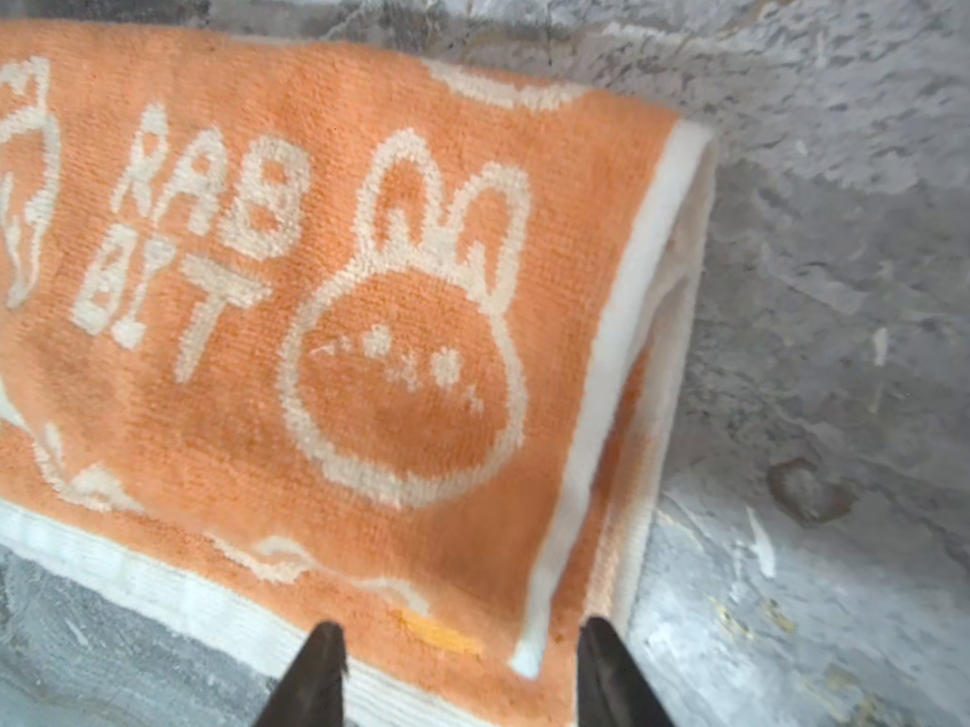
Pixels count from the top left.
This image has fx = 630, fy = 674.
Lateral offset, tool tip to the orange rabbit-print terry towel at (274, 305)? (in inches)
1.5 left
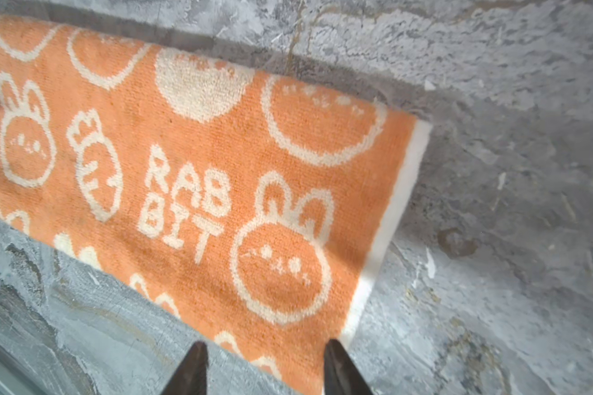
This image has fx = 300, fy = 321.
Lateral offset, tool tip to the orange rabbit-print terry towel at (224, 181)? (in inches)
0.7 left
